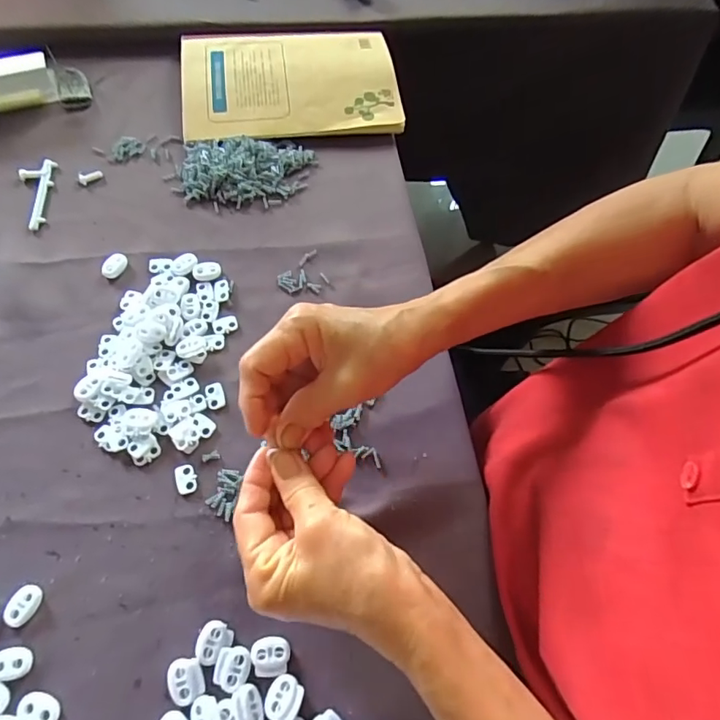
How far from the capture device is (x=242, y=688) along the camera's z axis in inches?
11.87

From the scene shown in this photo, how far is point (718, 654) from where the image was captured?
0.671 feet

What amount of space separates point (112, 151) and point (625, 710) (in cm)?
52.8

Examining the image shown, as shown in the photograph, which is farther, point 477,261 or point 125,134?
point 477,261

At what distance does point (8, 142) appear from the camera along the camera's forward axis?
450 millimetres

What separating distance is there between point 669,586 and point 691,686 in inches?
1.48

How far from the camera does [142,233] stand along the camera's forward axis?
42.5cm

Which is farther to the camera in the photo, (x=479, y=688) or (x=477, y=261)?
(x=477, y=261)

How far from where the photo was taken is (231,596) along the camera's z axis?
1.060ft

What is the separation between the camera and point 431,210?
107.2 cm

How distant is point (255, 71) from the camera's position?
0.49 meters

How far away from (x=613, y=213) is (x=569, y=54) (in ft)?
1.14

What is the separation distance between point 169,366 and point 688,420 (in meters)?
0.32

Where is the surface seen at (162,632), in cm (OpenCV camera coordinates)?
(-11.7, 16.0, 31.3)

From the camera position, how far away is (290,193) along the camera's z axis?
0.46m

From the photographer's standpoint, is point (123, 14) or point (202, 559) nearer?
point (202, 559)

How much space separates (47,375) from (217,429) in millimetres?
132

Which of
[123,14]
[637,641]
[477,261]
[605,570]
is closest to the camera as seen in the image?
[637,641]

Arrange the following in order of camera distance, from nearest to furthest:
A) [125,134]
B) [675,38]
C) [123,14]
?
[125,134], [123,14], [675,38]

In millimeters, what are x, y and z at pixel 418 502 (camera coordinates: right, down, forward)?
(37, 92, 351)

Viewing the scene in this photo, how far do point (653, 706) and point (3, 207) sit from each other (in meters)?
0.54

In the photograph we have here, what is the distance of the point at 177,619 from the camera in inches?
12.44

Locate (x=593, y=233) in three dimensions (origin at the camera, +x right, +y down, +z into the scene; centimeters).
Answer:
(14.9, -8.2, 33.9)
